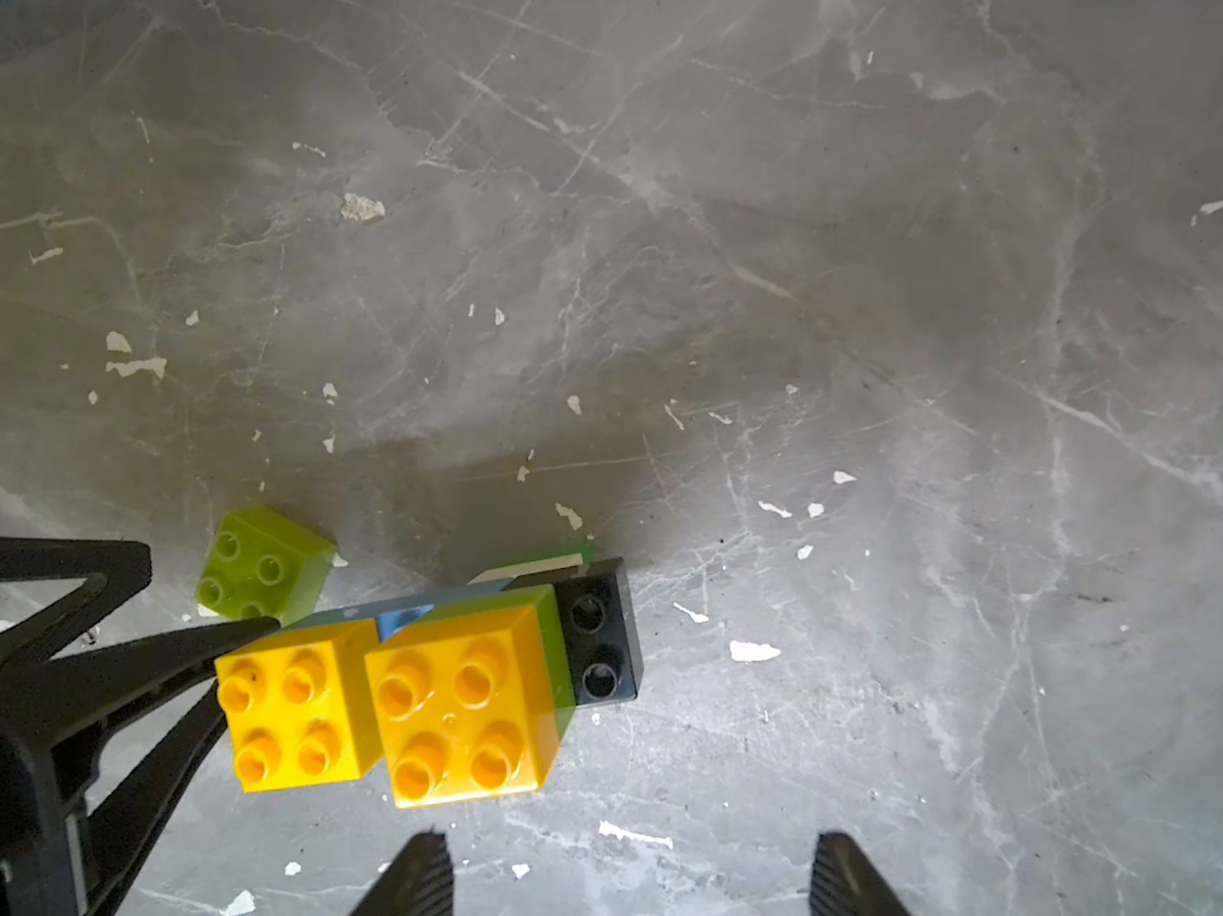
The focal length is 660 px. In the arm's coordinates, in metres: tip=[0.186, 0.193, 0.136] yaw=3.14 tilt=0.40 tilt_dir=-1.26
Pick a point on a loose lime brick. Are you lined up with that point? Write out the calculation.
Loose lime brick: at (262, 567)
Spot straight below the gripper: (675, 611)
Error right in the picture ≈ -0.134 m
Error up in the picture ≈ 0.015 m
Picture right, in the arm's axes = (cos(yaw), sin(yaw)) = (cos(3.14), sin(3.14)) = (-1.000, 0.002)
Picture up, in the arm's axes = (-sin(yaw), cos(yaw)) = (-0.002, -1.000)
Move = error right · picture right + error up · picture up = -0.134 · (-1.000, 0.002) + 0.015 · (-0.002, -1.000) = (0.134, -0.015) m
New position = tip + move = (0.186, 0.193) + (0.134, -0.015) = (0.320, 0.178) m
Length of the move = √(0.134² + (-0.015)²) = 0.135 m
Lined up (within 0.02 m)? 0.135 ≥ 0.02, so no
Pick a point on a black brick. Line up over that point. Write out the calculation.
Black brick: at (603, 641)
Spot straight below the gripper: (675, 611)
Error right in the picture ≈ -0.016 m
Error up in the picture ≈ 0.005 m, ignoring height (the point only appears below the landing spot because of the viewpoint)
Picture right, in the arm's axes = (cos(yaw), sin(yaw)) = (cos(3.14), sin(3.14)) = (-1.000, 0.002)
Picture up, in the arm's axes = (-sin(yaw), cos(yaw)) = (-0.002, -1.000)
Move = error right · picture right + error up · picture up = -0.016 · (-1.000, 0.002) + 0.005 · (-0.002, -1.000) = (0.016, -0.005) m
New position = tip + move = (0.186, 0.193) + (0.016, -0.005) = (0.202, 0.188) m
Length of the move = √(0.016² + (-0.005)²) = 0.017 m
Lined up before the move (within 0.02 m)? 0.017 < 0.02, so yes
